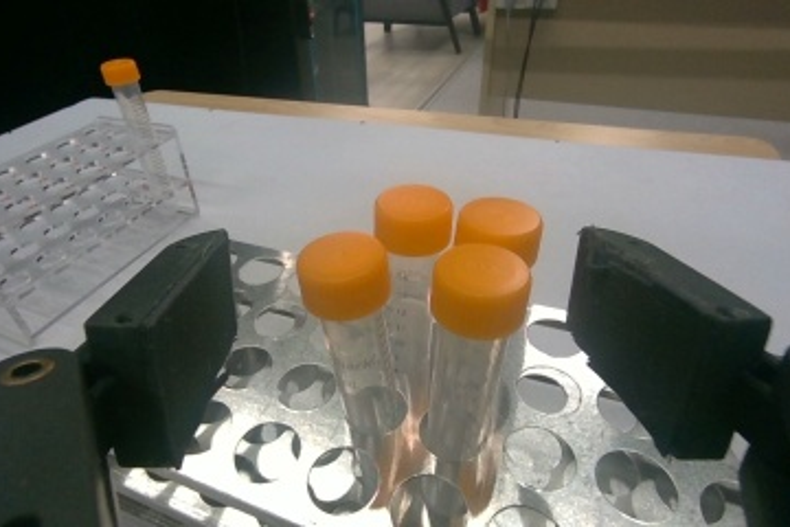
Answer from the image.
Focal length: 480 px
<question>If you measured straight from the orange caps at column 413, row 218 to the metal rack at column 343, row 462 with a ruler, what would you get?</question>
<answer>69 millimeters</answer>
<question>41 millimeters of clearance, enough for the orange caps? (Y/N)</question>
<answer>Y</answer>
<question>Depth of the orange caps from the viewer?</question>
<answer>120 millimeters</answer>
